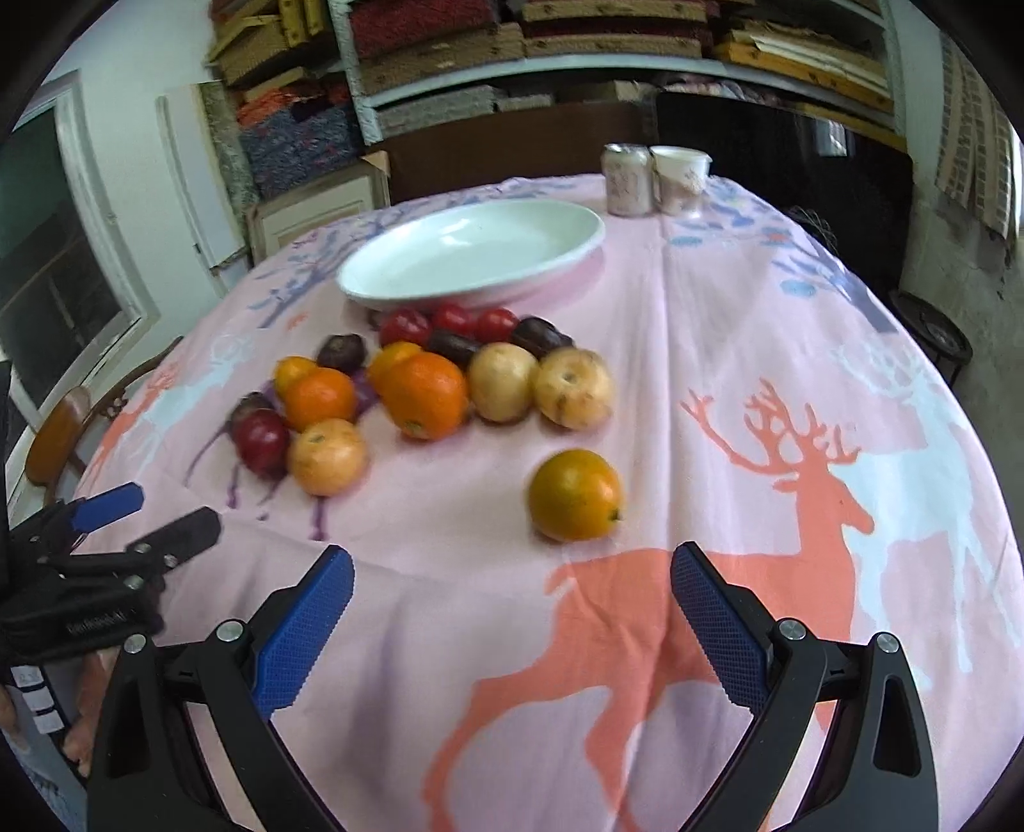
To be at the white plate @ (488,252), must the orange @ (424,394) go farther from the camera or closer to it?
=> farther
is the orange @ (424,394) less than 3.1 centimeters across
Yes or no?
=> no
Compared to the orange @ (424,394), is the white plate @ (488,252) down or up on screen?
=> up
